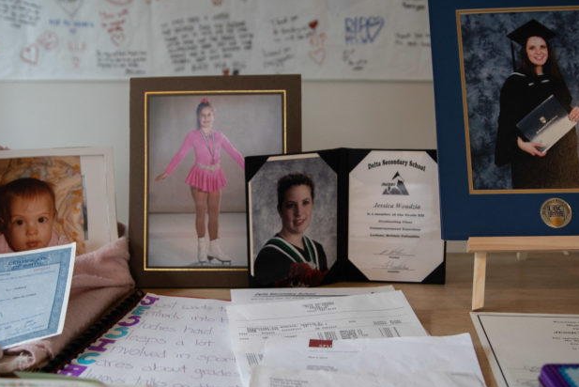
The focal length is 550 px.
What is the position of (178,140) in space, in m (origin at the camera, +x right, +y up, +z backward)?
(-0.21, 0.10, -1.08)

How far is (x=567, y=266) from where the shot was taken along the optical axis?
3.83ft

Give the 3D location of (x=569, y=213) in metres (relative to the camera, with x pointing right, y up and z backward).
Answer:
(0.47, -0.03, -0.89)

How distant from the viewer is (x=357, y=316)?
0.87 meters

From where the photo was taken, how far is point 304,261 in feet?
3.39

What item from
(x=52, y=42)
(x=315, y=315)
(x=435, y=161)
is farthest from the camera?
(x=52, y=42)

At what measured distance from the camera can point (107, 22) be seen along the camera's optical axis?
1577 millimetres

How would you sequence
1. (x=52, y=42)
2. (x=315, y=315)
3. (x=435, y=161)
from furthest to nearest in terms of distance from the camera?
(x=52, y=42) → (x=435, y=161) → (x=315, y=315)

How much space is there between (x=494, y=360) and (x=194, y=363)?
41 cm

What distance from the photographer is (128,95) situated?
163 cm

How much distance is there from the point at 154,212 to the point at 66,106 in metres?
0.72

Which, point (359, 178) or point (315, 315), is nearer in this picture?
point (315, 315)

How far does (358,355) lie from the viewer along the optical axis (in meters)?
0.74

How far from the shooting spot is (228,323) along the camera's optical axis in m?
0.88

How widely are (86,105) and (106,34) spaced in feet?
0.68

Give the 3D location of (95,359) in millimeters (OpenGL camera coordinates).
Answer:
(-268, -230, -771)

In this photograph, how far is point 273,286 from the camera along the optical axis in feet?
3.38

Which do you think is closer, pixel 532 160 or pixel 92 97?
pixel 532 160

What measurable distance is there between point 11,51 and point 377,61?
102cm

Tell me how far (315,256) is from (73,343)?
44 cm

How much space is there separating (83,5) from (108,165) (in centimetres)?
76

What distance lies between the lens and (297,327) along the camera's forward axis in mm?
839

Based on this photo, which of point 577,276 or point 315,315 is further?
point 577,276
